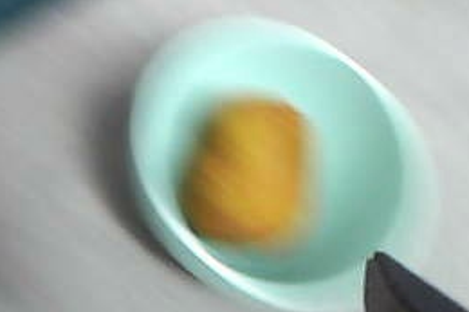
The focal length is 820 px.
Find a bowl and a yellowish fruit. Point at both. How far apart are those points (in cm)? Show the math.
Bowl: at (374, 186), depth ≈ 35.5 cm
Yellowish fruit: at (246, 183), depth ≈ 32.4 cm
Gap across the image ≈ 5.8 cm
Depth gap = 35.5 − 32.4 = 3.1 cm
Distance = √(gap across the image² + depth gap²) = √(5.8² + 3.1²) = 6.6 cm
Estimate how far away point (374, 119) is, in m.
0.361
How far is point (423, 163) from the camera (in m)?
0.415
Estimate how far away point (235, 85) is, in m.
0.372
